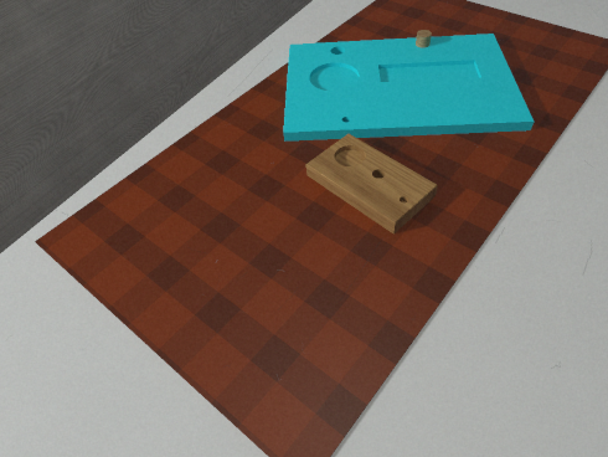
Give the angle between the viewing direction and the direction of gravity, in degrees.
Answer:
39
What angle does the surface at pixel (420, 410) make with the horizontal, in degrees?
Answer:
0
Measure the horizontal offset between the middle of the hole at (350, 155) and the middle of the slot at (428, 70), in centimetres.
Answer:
12.1
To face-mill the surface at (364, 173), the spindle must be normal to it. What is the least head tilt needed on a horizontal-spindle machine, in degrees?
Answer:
90
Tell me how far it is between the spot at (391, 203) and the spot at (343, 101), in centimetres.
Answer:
11.2
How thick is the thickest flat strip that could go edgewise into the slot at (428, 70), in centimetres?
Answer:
2.5
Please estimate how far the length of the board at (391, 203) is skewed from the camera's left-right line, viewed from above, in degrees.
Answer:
46
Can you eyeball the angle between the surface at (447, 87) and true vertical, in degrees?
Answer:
90
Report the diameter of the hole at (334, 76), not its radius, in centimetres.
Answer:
4.1
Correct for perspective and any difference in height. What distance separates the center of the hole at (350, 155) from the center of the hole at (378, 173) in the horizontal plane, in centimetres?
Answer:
2.6
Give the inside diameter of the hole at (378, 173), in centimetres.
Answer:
0.9
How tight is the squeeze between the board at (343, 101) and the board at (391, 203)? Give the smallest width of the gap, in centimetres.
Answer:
0.7
